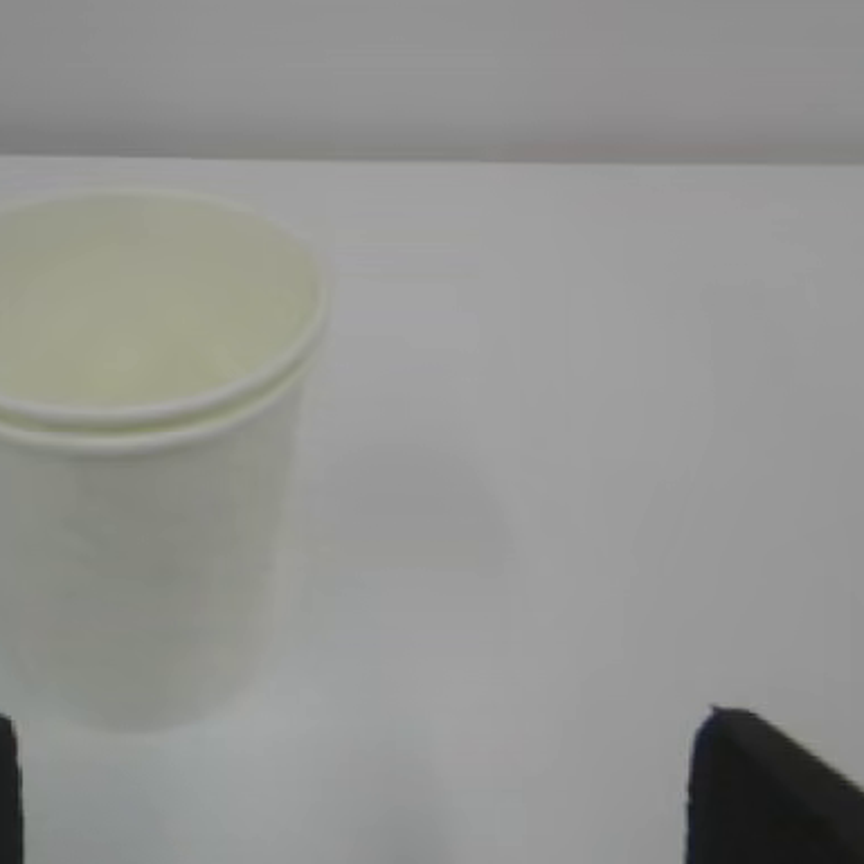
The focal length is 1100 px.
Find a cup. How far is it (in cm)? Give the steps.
Pixel: (113, 343)
Endpoints: (52, 692), (136, 192)
Apparent size = √((136 - 52)² + (692 - 192)²) = 507 px
Actual size ≈ 9.9 cm
Distance from the camera = focal length × actual size / apparent size = 1100 × 9.9 / 507 = 21.5 cm
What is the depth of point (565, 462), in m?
0.295
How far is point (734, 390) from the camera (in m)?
0.323
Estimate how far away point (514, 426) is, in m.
0.306
